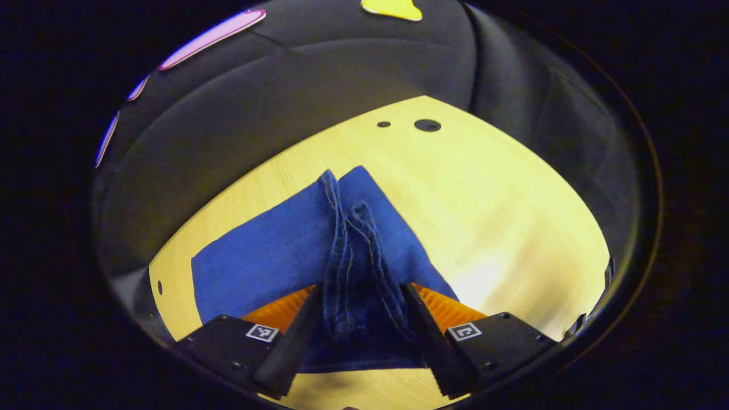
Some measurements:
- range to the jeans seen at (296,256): 18.9 centimetres.
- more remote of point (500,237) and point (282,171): Point (282,171).
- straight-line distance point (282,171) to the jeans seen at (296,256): 16.4 centimetres.
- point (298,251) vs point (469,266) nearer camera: Point (469,266).
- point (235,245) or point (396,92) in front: Point (235,245).
